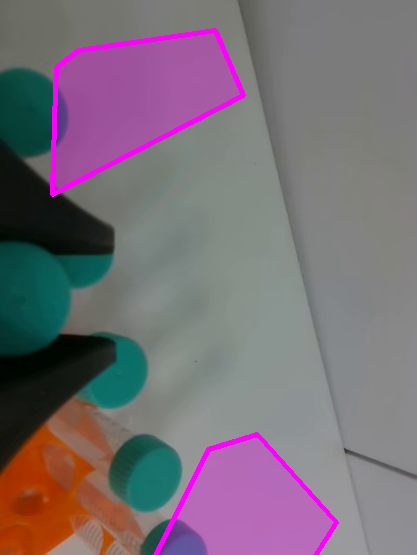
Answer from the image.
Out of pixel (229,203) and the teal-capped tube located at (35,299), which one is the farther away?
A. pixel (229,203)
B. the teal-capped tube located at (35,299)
A.
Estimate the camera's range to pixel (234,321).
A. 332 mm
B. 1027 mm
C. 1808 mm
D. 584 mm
A.
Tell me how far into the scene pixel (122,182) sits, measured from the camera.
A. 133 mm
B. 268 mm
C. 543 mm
B.
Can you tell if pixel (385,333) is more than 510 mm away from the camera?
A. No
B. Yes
A.
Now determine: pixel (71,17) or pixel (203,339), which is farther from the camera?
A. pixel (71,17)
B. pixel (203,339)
B.
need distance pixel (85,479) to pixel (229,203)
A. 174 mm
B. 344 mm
A.
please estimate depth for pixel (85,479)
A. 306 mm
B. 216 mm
B.
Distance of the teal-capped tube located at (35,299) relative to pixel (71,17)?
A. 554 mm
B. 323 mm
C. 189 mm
C.
